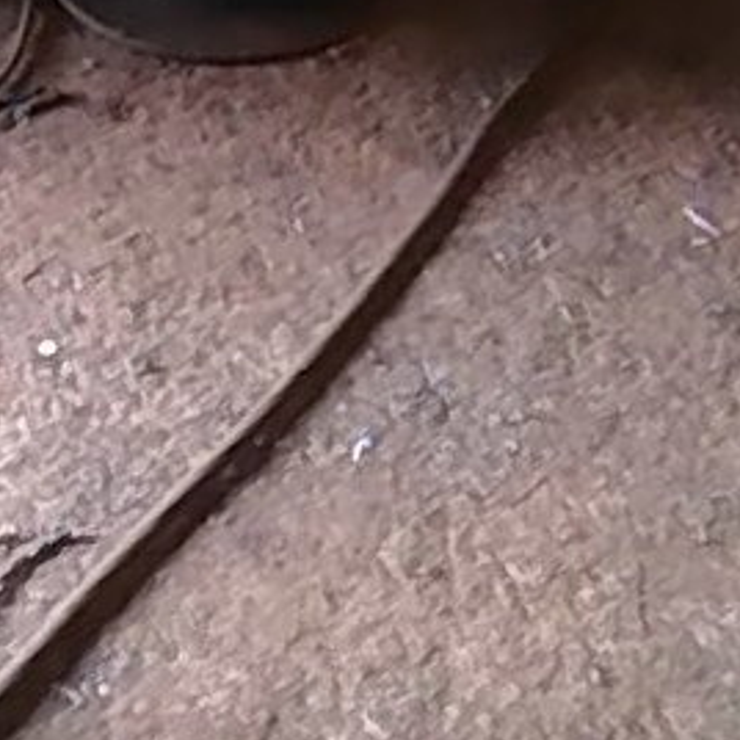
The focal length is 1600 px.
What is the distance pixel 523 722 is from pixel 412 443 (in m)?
0.20

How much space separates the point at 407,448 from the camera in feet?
3.05

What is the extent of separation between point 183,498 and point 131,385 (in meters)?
0.10

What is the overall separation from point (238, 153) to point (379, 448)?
30.1cm

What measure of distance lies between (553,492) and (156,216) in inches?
13.48

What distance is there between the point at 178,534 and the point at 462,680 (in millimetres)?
175

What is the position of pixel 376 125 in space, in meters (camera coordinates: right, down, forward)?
(0.005, -0.179, 1.165)

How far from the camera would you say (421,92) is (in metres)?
1.20

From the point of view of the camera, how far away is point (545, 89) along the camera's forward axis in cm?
123.4

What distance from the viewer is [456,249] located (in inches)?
41.72

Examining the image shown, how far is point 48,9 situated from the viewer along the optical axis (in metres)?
1.25

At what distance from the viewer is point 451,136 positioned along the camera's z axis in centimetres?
116.4

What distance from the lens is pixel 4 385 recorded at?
3.151 ft

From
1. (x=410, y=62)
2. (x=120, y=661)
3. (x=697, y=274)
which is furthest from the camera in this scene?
(x=410, y=62)

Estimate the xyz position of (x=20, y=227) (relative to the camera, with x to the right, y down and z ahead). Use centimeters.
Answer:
(-22.5, -9.3, 105.7)

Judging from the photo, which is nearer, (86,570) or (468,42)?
(86,570)

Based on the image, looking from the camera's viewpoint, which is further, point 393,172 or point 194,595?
point 393,172

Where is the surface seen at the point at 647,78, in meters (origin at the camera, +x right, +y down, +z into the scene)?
(0.223, -0.234, 1.263)

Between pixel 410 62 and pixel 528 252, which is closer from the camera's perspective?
pixel 528 252

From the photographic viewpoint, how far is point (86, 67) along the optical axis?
1194 millimetres

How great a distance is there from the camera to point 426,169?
1.13 metres

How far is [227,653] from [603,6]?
78.6 centimetres

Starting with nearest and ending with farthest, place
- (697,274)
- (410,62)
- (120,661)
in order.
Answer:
(120,661) → (697,274) → (410,62)
